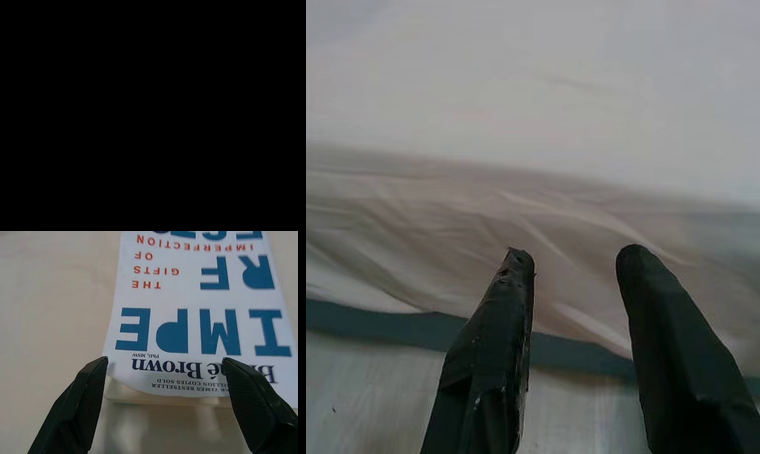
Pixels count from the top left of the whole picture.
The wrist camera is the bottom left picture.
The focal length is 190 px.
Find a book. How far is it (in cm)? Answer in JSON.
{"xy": [195, 319], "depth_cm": 14.5}
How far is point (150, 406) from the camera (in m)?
0.140
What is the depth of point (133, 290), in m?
0.164
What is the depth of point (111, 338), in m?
0.147
